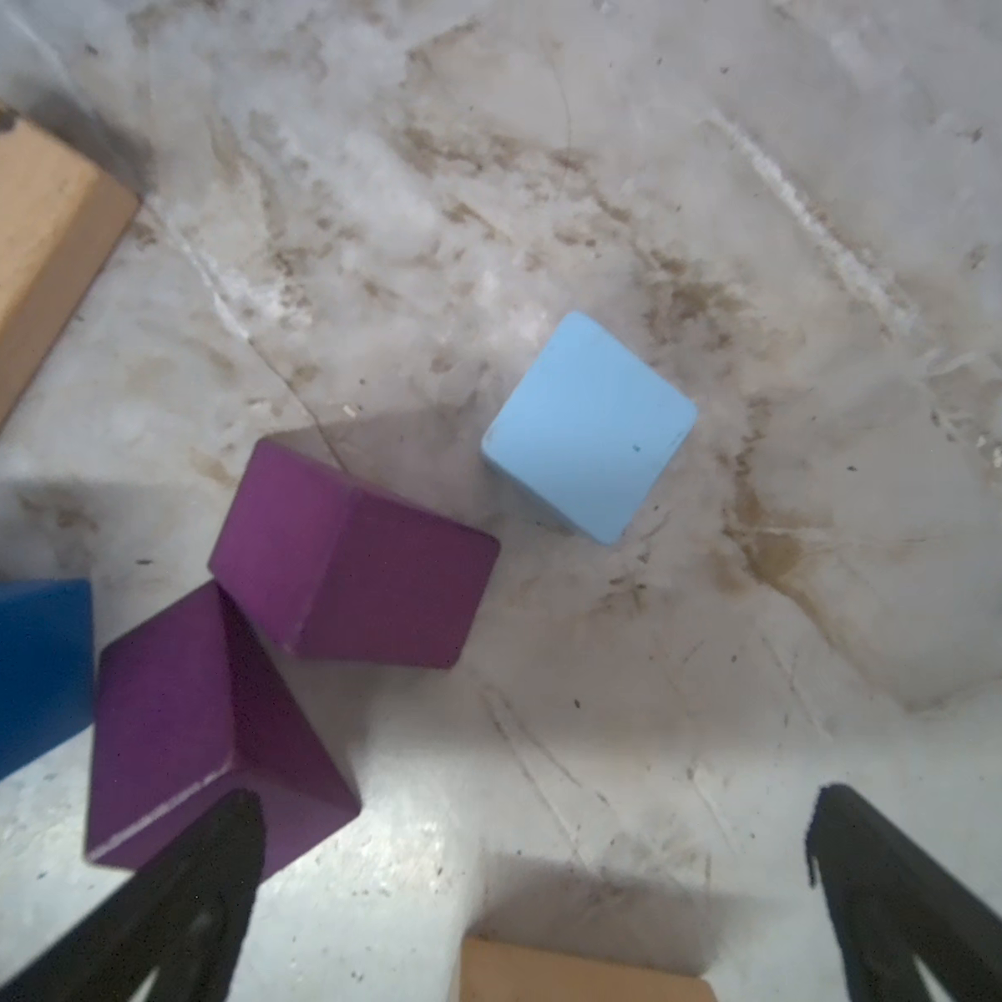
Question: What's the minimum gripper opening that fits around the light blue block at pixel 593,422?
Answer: About 2.9 centimetres.

